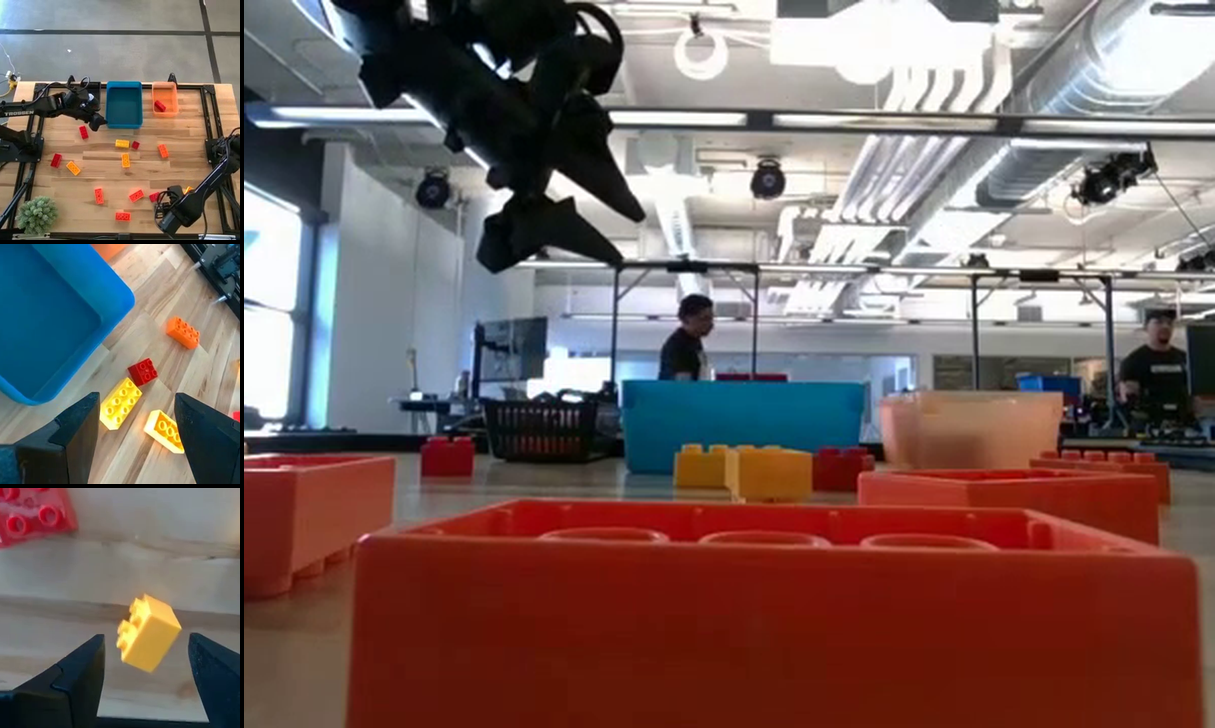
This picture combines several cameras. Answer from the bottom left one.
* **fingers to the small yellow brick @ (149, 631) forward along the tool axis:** 0.4 inches
